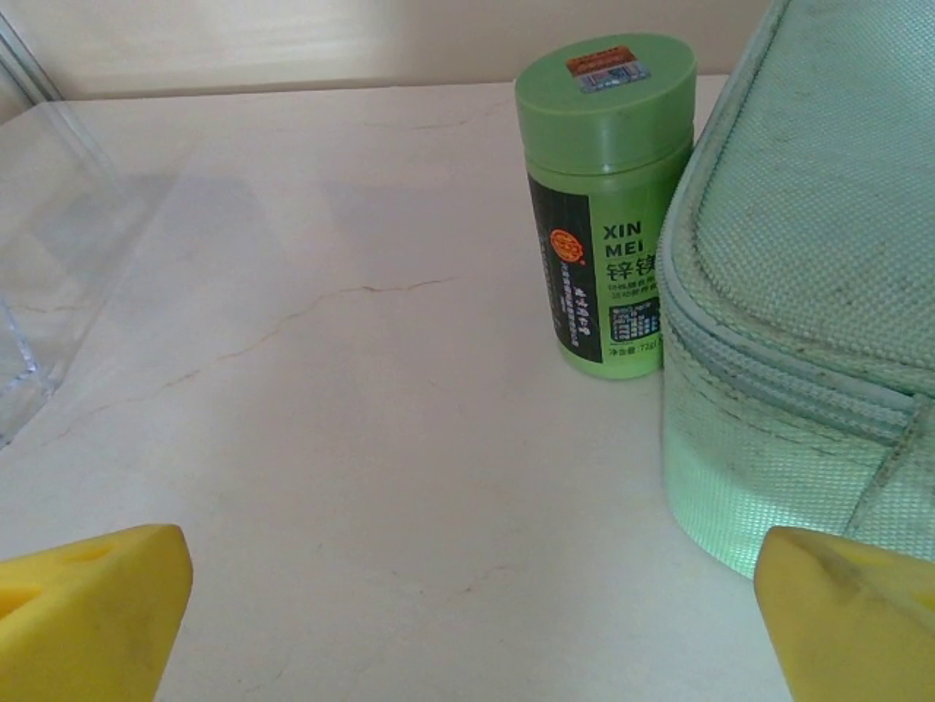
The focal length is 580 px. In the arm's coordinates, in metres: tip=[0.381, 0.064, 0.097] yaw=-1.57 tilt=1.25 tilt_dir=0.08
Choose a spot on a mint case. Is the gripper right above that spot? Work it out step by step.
Mint case: at (818, 293)
Spot straight below the gripper: (537, 692)
Gap right in the image ~ 0.070 m
Gap up in the image ~ 0.046 m
Image right, in the arm's axes = (cos(yaw), sin(yaw)) = (cos(-1.57), sin(-1.57)) = (0.001, -1.000)
Image up, in the arm's axes = (-sin(yaw), cos(yaw)) = (1.000, 0.001)
Move = gap right * image right + gap up * image up = 0.070 * (0.001, -1.000) + 0.046 * (1.000, 0.001) = (0.046, -0.070) m
Target = tip + move = (0.381, 0.064) + (0.046, -0.070) = (0.427, -0.006) m
Distance to move = sqrt(0.046**2 + (-0.070)**2) = 0.084 m
Lined up (within 0.02 m)? 0.084 >= 0.02, so no
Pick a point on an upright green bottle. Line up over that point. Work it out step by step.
Upright green bottle: at (607, 205)
Spot straight below the gripper: (537, 692)
Gap right in the image ~ 0.037 m
Gap up in the image ~ 0.101 m
Image right, in the arm's axes = (cos(yaw), sin(yaw)) = (cos(-1.57), sin(-1.57)) = (0.001, -1.000)
Image up, in the arm's axes = (-sin(yaw), cos(yaw)) = (1.000, 0.001)
Move = gap right * image right + gap up * image up = 0.037 * (0.001, -1.000) + 0.101 * (1.000, 0.001) = (0.101, -0.037) m
Target = tip + move = (0.381, 0.064) + (0.101, -0.037) = (0.482, 0.027) m
Distance to move = sqrt(0.101**2 + (-0.037)**2) = 0.108 m
Lined up already (within 0.02 m)? 0.108 >= 0.02, so no
